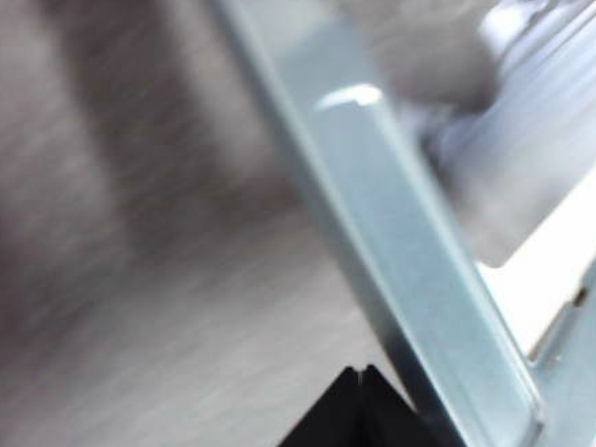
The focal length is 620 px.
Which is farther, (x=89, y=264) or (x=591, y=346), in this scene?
(x=591, y=346)

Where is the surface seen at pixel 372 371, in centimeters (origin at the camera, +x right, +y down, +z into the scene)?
(1.4, 2.8, 11.6)

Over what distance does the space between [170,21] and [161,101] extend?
2.3 centimetres

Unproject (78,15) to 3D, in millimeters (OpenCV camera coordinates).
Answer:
(-51, -49, 153)

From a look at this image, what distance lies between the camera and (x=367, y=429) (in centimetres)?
10.4

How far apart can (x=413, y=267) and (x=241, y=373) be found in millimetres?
63

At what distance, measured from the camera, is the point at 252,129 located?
189 mm

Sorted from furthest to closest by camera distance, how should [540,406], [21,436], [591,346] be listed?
[591,346] > [540,406] > [21,436]

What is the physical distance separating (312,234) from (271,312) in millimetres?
31

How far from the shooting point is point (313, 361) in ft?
0.640

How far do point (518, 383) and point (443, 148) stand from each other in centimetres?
11.2

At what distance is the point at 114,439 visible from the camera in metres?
0.146

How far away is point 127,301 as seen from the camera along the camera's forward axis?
0.501ft

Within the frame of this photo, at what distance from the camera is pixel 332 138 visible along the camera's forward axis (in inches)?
5.56

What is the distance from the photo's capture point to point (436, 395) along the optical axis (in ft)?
0.428

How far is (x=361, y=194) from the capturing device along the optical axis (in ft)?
0.456

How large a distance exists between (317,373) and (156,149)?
85 mm

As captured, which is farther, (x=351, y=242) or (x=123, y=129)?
(x=123, y=129)

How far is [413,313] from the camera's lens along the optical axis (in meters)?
0.135

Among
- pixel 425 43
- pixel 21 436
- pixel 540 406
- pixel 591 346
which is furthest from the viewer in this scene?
pixel 425 43

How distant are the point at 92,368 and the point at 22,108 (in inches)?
2.30

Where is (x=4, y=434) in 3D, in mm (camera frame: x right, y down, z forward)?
(-58, 42, 129)

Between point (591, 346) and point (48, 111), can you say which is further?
point (591, 346)
